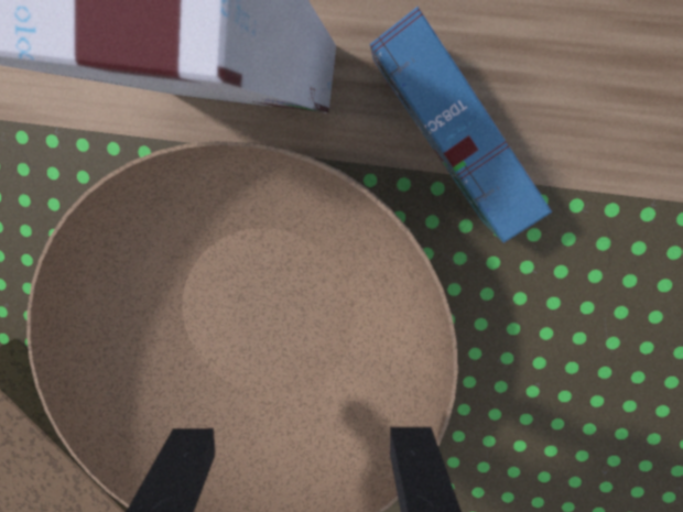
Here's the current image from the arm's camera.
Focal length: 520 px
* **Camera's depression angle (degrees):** 76
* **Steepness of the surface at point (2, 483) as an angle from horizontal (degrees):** 0
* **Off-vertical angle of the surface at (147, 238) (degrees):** 49
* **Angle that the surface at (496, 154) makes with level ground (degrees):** 0
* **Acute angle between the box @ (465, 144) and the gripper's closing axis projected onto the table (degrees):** 54
